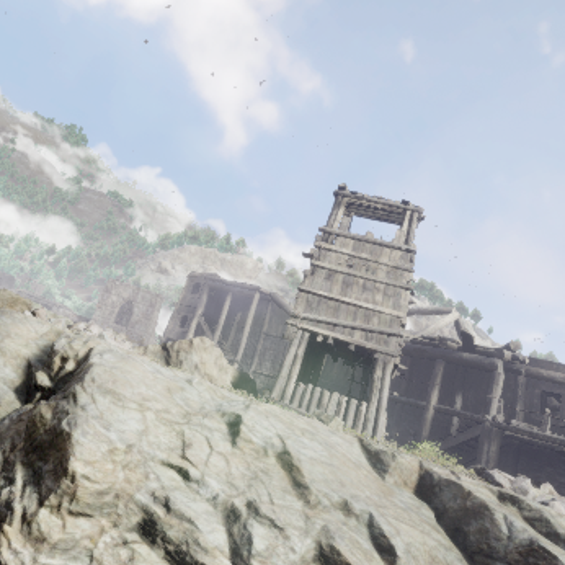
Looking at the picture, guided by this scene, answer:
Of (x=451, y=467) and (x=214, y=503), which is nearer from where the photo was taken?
(x=214, y=503)

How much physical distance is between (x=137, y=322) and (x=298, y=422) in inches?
1704

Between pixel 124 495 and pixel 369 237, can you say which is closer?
pixel 124 495

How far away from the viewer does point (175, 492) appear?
9.15m

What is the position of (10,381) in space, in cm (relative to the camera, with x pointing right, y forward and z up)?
(-629, 1176, -227)

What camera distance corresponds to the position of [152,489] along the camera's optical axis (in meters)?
9.11

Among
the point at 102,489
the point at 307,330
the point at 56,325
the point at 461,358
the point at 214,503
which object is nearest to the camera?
the point at 102,489

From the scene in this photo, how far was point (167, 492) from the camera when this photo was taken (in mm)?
9069

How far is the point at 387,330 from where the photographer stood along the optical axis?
59.5 ft

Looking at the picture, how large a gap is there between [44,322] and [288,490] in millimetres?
8491

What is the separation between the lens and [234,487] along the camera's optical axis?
378 inches

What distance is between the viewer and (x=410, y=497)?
38.6 feet

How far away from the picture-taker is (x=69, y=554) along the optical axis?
27.0 ft

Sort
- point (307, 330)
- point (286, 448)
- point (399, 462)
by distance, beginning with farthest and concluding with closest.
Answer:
point (307, 330) → point (399, 462) → point (286, 448)

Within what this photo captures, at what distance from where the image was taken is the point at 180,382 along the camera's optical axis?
11.5 metres

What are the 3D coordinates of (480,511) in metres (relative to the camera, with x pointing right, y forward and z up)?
(3.61, 11.07, -4.22)

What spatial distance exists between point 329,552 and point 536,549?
371cm

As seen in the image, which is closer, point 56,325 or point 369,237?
point 56,325

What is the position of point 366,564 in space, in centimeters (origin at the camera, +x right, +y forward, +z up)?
(123, 924, -439)

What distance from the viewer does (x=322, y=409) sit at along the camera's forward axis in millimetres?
17594

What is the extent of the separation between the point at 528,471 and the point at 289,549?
53.4 ft

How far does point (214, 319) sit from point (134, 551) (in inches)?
1346

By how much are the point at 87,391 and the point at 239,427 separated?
9.79 feet
